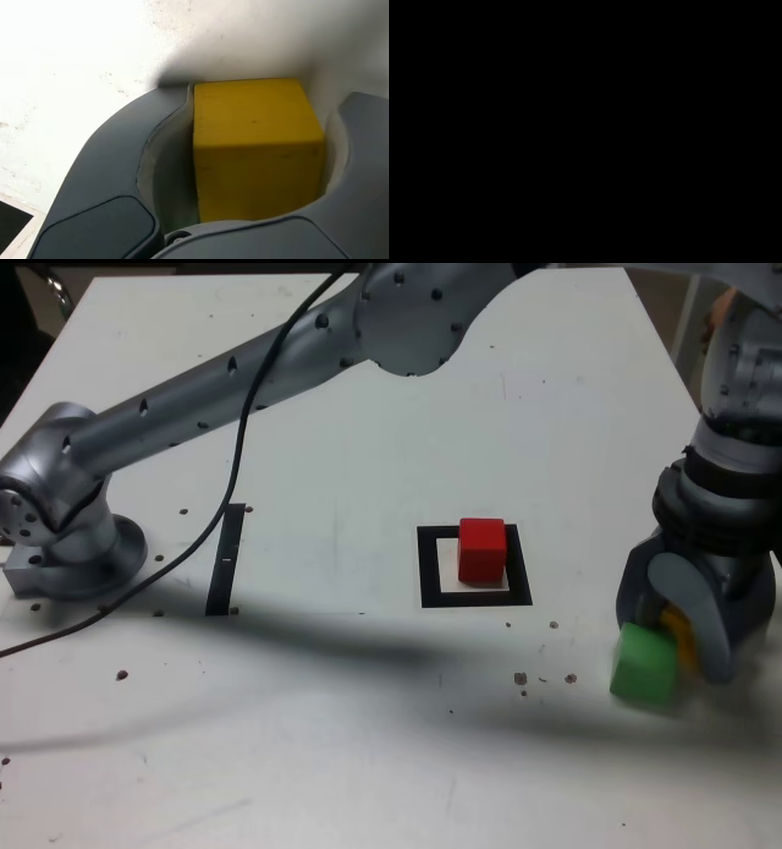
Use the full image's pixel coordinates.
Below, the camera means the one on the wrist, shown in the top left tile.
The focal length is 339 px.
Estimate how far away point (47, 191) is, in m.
0.171
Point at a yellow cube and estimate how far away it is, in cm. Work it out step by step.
Pixel: (257, 149)
Edge pixels: (193, 152), (325, 146)
Apparent size = √((325 - 193)² + (152 - 146)²) = 132 px
Physical size ≈ 3.9 cm
Depth = focal length × physical size / apparent size = 339 × 3.9 / 132 = 10.0 cm
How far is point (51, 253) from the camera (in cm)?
6.5
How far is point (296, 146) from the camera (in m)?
0.098
